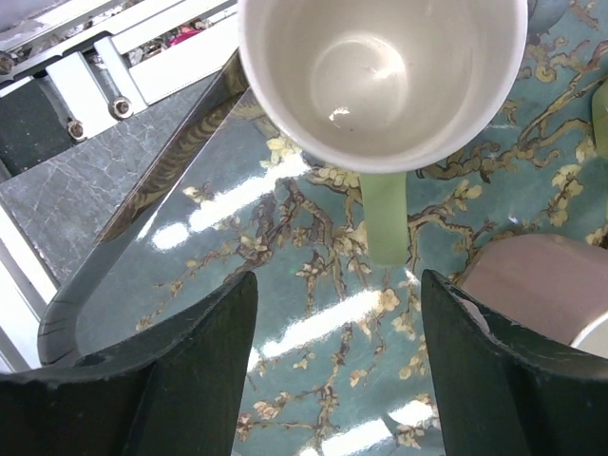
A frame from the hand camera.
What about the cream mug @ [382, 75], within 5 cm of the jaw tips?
No

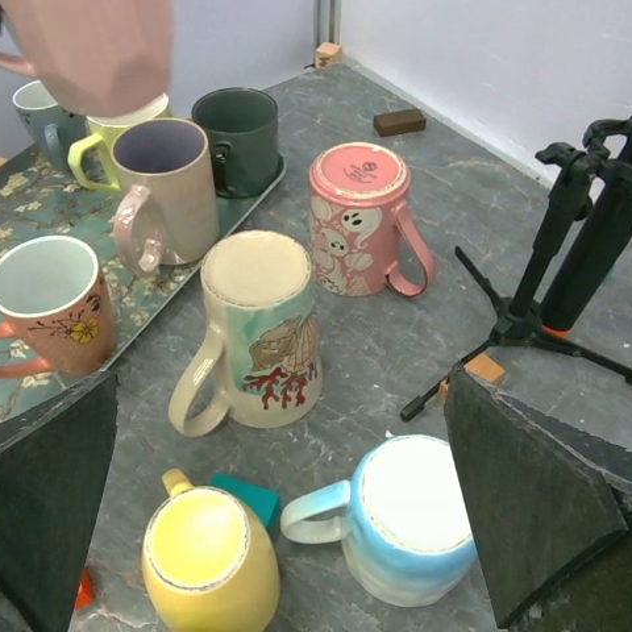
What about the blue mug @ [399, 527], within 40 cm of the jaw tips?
Yes

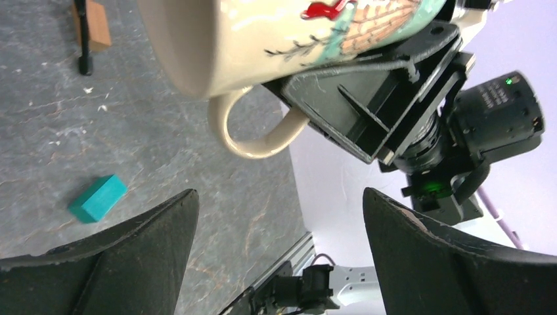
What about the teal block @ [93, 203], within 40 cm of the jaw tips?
Yes

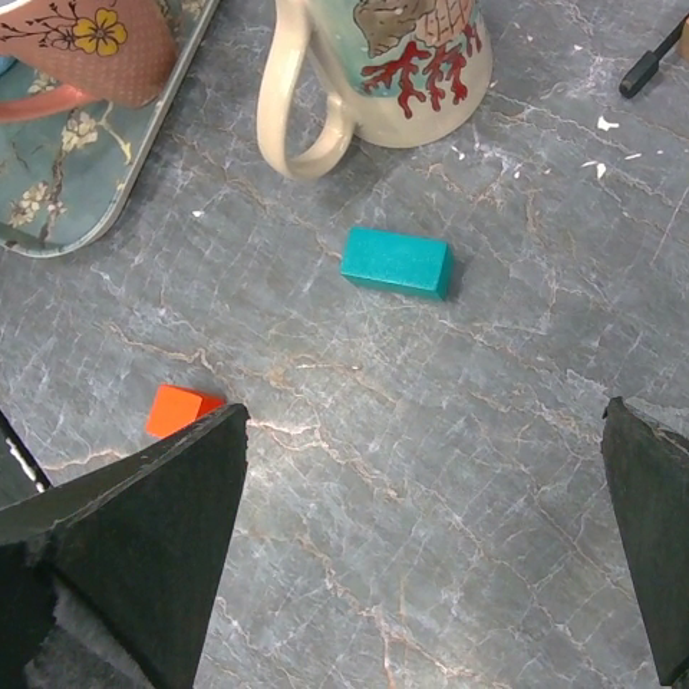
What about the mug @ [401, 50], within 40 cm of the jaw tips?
Yes

